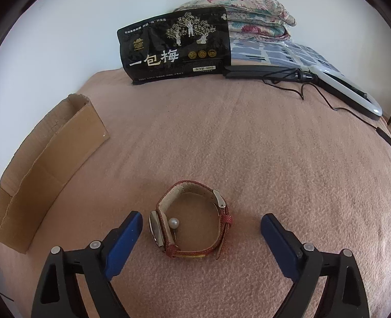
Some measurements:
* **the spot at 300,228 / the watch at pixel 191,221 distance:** 9.0 centimetres.
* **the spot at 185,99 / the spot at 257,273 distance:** 24.0 centimetres.
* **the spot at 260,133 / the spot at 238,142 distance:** 3.2 centimetres.
